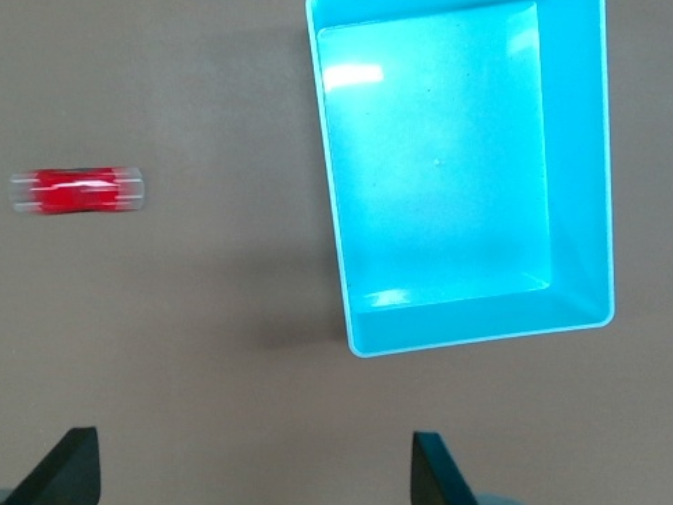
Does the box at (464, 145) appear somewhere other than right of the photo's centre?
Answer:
No.
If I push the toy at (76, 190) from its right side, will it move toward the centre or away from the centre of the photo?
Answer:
Away from the centre.
